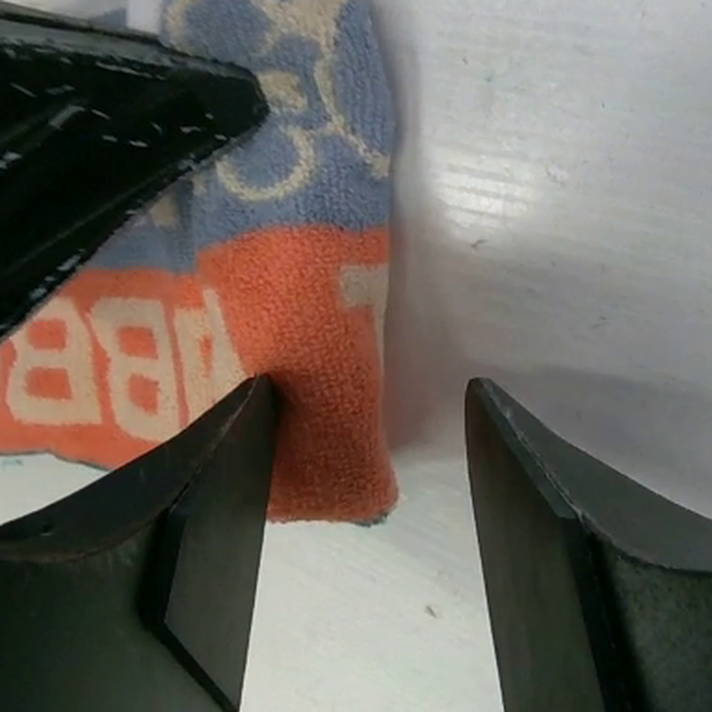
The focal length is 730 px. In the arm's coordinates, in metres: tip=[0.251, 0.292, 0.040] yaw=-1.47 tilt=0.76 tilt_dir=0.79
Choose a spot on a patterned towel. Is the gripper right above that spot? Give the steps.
Patterned towel: pixel (251, 272)
Where the gripper would land: (385, 383)
Gap right in the picture ≈ -0.028 m
Gap up in the picture ≈ 0.023 m
Picture right, in the arm's axes = (cos(yaw), sin(yaw)) = (cos(-1.47), sin(-1.47)) = (0.101, -0.995)
Picture up, in the arm's axes = (-sin(yaw), cos(yaw)) = (0.995, 0.101)
Move = gap right × picture right + gap up × picture up = -0.028 × (0.101, -0.995) + 0.023 × (0.995, 0.101) = (0.020, 0.030) m
Goal = tip + move = (0.251, 0.292) + (0.020, 0.030) = (0.271, 0.322) m
Length of the move = √(0.020² + 0.030²) = 0.036 m
Lined up (within 0.02 m)? 0.036 ≥ 0.02, so no
